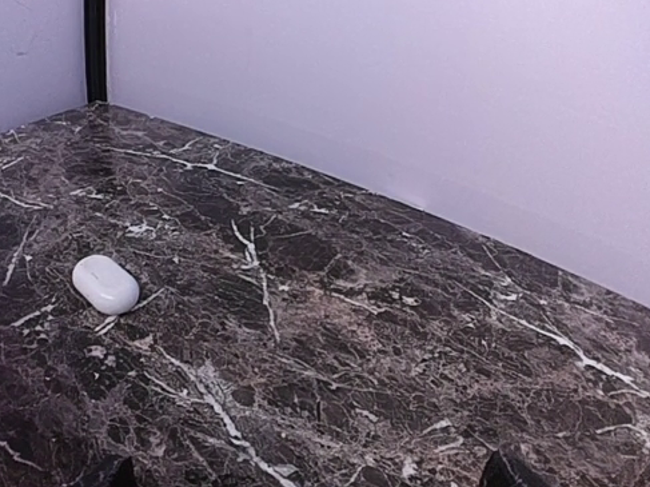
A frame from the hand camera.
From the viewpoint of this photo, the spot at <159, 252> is 396mm away.
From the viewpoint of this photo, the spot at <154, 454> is 234mm away.
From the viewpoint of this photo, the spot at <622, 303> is 437mm away.
